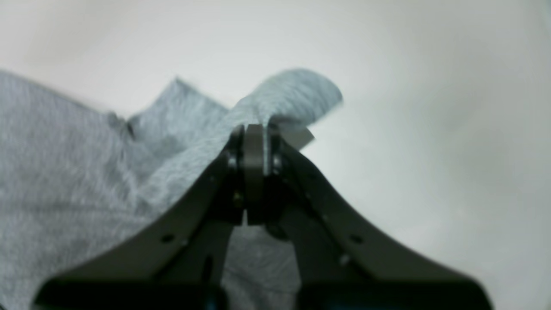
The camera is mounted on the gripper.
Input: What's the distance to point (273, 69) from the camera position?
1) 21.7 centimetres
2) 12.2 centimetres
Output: 1
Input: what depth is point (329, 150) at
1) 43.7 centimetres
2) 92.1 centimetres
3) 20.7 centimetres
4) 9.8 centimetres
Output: 3
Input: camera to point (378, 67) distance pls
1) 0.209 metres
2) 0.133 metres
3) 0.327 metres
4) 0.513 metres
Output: 1
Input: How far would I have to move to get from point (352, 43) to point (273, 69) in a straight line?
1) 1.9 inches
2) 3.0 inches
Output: 2
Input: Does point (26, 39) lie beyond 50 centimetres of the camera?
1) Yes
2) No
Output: 2
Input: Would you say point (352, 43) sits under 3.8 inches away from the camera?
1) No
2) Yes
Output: 1
